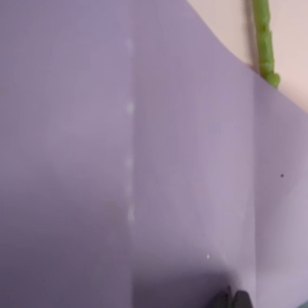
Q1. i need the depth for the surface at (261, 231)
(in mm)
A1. It's roughly 89 millimetres from the lens.

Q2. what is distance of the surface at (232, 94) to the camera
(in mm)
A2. The depth is 71 millimetres.

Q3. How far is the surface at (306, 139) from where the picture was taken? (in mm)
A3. Depth: 83 millimetres.

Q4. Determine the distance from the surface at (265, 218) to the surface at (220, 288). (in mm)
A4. Straight line: 26 millimetres.

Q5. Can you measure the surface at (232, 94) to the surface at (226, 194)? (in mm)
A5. Around 28 millimetres.

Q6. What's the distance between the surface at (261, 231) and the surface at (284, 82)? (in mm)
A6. I get 48 millimetres.

